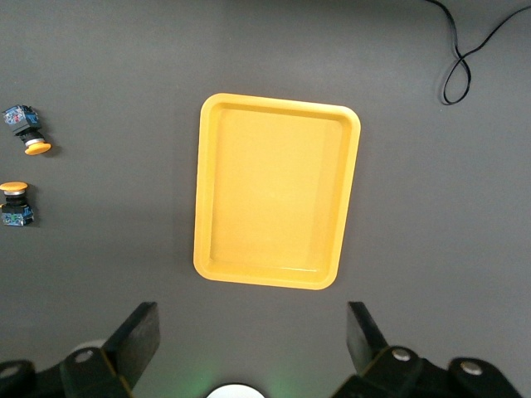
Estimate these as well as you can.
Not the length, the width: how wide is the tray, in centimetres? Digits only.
26.3
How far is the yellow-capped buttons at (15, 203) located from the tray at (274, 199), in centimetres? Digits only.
46.5
